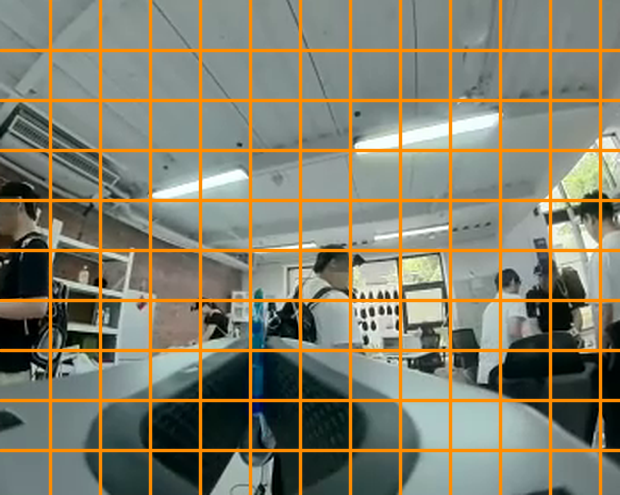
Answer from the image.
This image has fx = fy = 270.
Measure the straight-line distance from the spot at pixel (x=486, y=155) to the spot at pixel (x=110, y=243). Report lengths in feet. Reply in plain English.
The distance separating the spot at pixel (x=486, y=155) and the spot at pixel (x=110, y=243) is roughly 17.2ft.
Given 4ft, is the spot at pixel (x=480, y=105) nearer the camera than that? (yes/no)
No
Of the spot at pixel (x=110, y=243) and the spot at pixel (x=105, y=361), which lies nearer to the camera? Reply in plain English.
Between the spot at pixel (x=110, y=243) and the spot at pixel (x=105, y=361), the one that comes first in depth is the spot at pixel (x=105, y=361).
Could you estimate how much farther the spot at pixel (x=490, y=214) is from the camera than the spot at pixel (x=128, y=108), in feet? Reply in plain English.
The offset in depth of the spot at pixel (x=490, y=214) relative to the spot at pixel (x=128, y=108) is 8.9ft.
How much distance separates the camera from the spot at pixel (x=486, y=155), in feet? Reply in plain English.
From the viewpoint of this photo, the spot at pixel (x=486, y=155) is 9.5ft away.
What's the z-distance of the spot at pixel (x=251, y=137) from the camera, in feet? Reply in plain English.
Relative to the camera, the spot at pixel (x=251, y=137) sits at a depth of 8.1ft.
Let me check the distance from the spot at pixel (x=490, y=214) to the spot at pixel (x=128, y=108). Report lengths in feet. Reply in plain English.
As the crow flies, the spot at pixel (x=490, y=214) to the spot at pixel (x=128, y=108) is 18.8ft.
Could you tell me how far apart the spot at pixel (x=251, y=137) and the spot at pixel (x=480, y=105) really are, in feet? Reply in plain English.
The 3D distance between the spot at pixel (x=251, y=137) and the spot at pixel (x=480, y=105) comes to 7.5ft.
